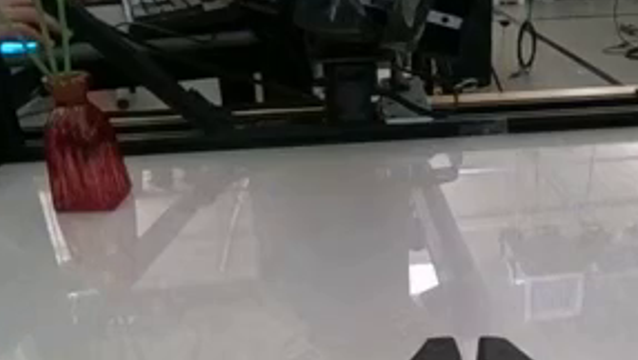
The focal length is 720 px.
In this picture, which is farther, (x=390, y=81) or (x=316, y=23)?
(x=390, y=81)

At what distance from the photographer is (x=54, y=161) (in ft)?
2.081

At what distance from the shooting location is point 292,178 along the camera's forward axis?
0.687m

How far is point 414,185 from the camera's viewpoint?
0.645m

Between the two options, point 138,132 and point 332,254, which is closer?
point 332,254

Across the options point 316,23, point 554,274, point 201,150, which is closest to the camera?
point 554,274

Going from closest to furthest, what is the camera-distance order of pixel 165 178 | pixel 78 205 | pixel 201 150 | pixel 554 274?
1. pixel 554 274
2. pixel 78 205
3. pixel 165 178
4. pixel 201 150

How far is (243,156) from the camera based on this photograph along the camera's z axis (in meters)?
0.755

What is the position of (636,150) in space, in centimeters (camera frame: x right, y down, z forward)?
(31.7, -3.1, 69.0)

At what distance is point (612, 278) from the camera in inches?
18.06

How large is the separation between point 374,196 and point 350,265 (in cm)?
13.1

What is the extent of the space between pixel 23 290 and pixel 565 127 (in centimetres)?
55.1

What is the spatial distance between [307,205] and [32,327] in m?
0.241

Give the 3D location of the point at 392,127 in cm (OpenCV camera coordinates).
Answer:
(8.0, -5.4, 76.6)

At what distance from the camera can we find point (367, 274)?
1.617 feet

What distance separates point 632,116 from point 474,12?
0.966 ft

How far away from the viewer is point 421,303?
17.74 inches

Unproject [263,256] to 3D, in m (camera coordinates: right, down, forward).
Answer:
(-0.039, 0.057, 0.533)

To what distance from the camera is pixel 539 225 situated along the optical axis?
21.38 inches

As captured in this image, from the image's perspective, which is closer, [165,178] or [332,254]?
[332,254]

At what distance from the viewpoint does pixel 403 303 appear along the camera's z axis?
1.485 feet

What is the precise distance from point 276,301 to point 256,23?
68.6 centimetres

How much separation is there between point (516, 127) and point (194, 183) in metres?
0.344
